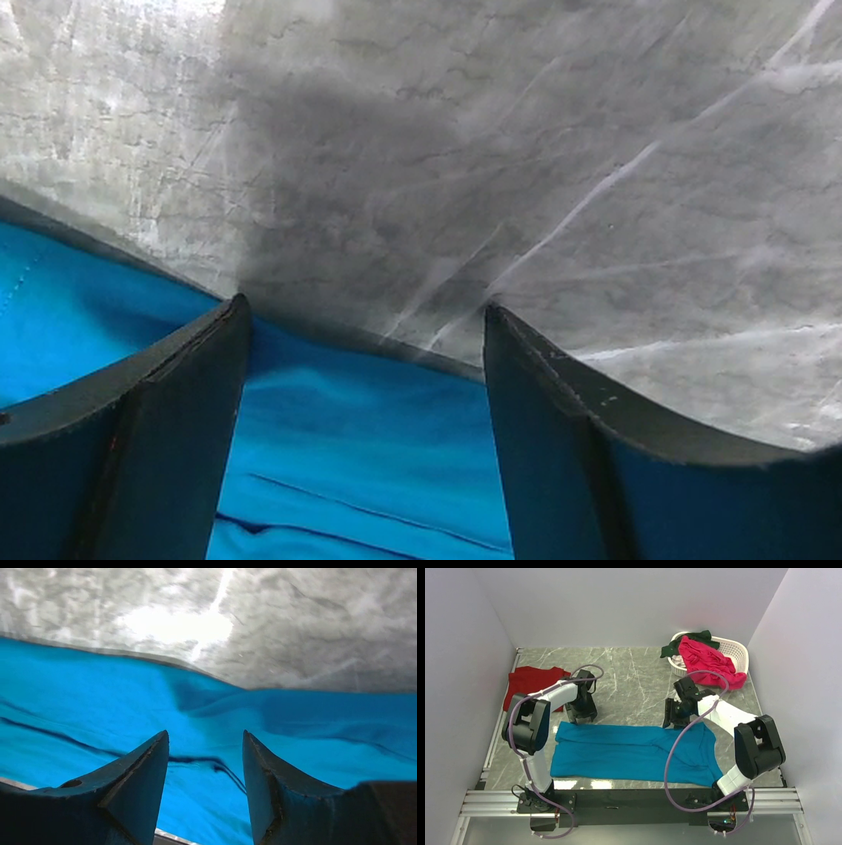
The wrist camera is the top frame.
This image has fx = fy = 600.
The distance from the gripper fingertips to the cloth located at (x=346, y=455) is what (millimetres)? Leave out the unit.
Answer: 49
